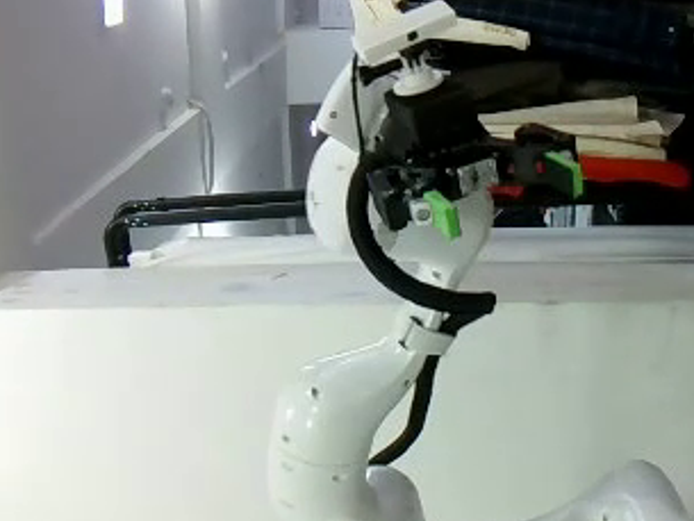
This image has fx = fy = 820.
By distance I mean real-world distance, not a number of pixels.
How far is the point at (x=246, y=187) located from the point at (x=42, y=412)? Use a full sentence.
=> distance from the point at (x=246, y=187) to the point at (x=42, y=412) is roughly 304.4 centimetres
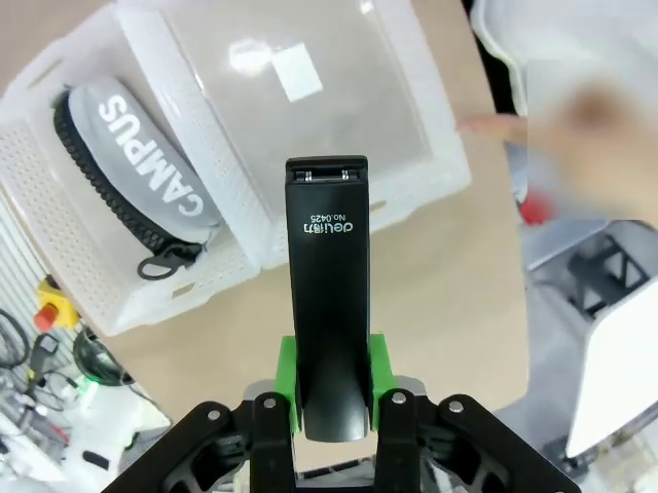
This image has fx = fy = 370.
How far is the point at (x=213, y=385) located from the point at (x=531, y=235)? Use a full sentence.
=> distance from the point at (x=213, y=385) to the point at (x=531, y=235) is roughly 132.4 centimetres
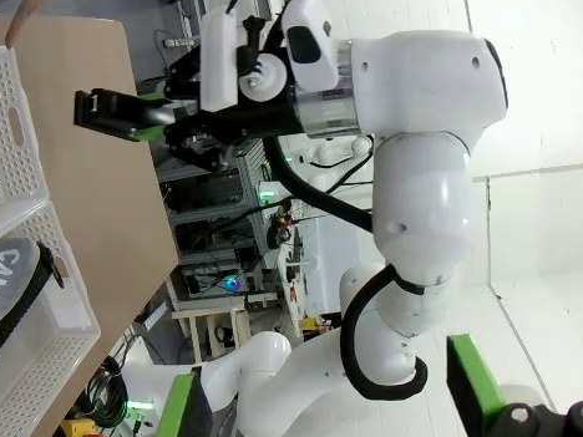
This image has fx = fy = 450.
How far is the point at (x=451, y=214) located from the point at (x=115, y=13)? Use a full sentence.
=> distance from the point at (x=451, y=214) to the point at (x=115, y=13) is roughly 274.2 centimetres
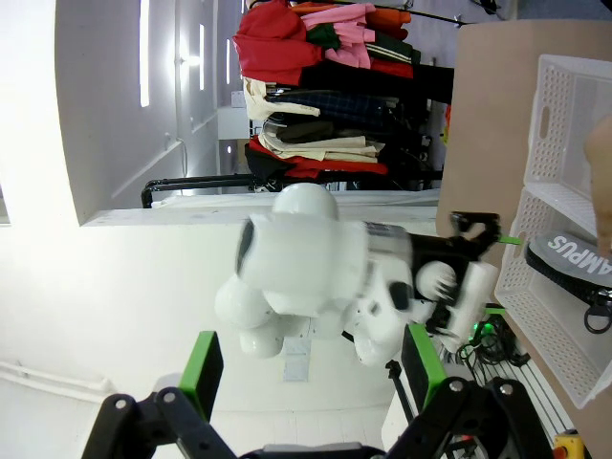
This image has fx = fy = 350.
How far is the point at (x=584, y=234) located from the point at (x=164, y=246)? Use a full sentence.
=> distance from the point at (x=584, y=234) to the point at (x=164, y=246) is roughly 193.1 centimetres
